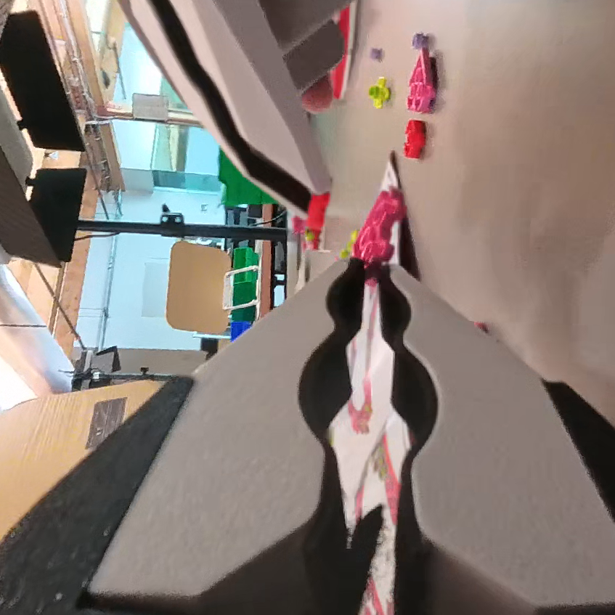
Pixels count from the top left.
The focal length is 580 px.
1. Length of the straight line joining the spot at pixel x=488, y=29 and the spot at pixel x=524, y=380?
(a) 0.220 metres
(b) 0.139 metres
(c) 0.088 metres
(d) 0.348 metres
(b)
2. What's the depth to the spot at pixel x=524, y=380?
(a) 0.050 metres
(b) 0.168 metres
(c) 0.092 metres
(c)
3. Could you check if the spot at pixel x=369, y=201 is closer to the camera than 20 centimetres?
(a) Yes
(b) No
(b)
